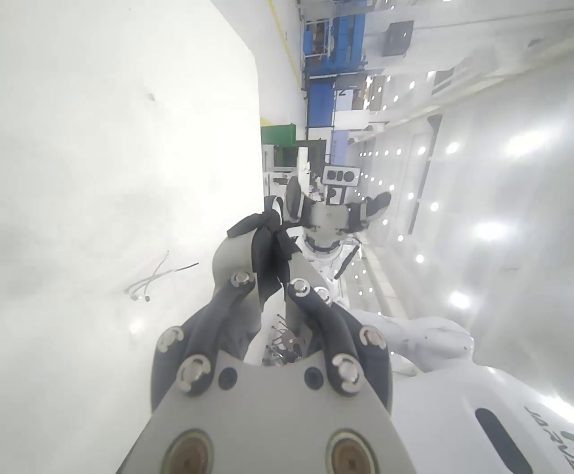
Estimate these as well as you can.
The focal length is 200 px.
* **point (61, 178) depth value:** 7 inches
* **point (264, 132) depth value:** 91 inches
* **lens-to-point (228, 242) distance:** 5 inches
* **point (56, 29) camera range:** 6 inches
* **viewer distance to point (392, 267):** 224 inches
* **distance point (133, 249) to point (392, 267):** 257 inches
* **point (133, 249) camera distance:** 10 inches
* **depth to point (446, 214):** 170 inches
